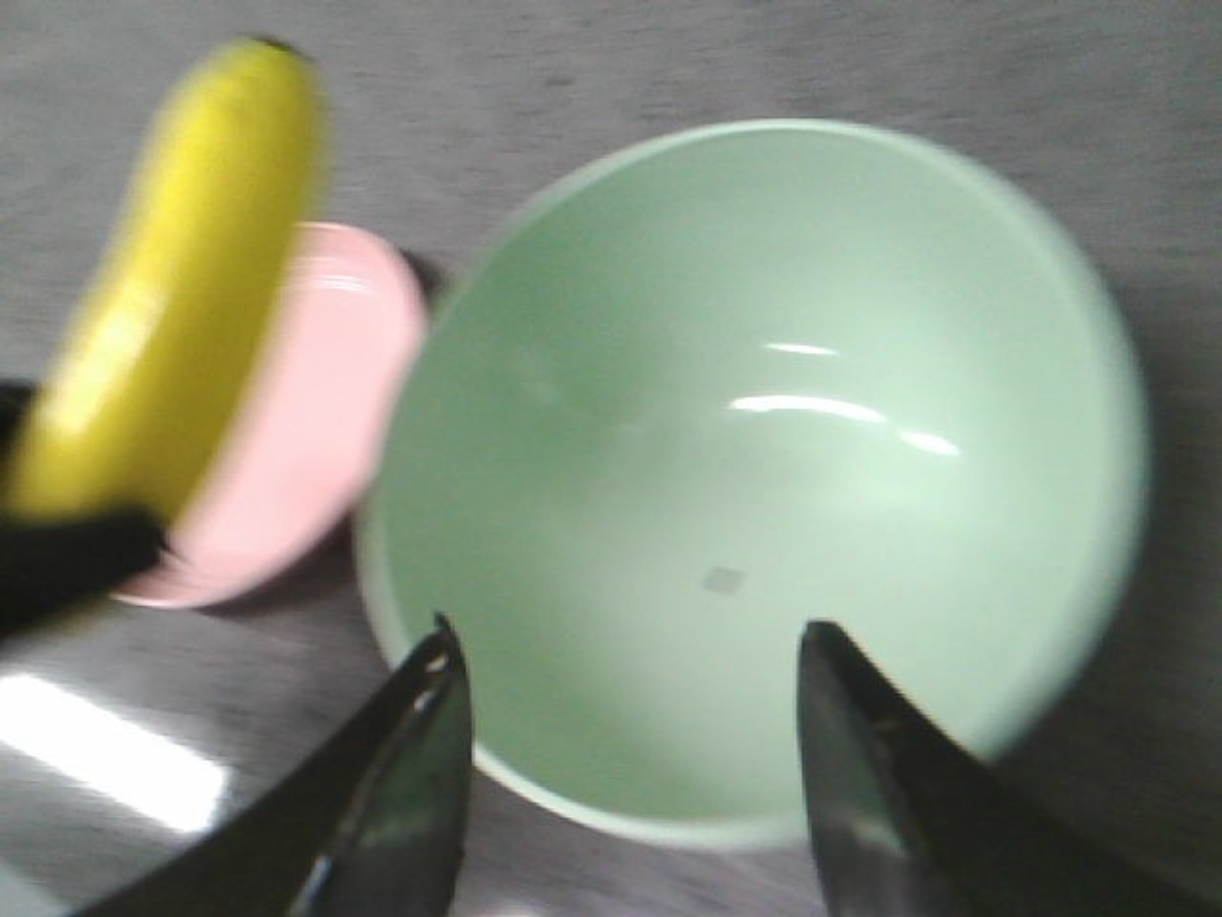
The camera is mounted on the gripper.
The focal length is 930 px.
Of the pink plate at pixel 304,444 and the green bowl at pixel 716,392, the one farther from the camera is the pink plate.
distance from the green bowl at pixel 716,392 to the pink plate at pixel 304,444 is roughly 0.210 metres
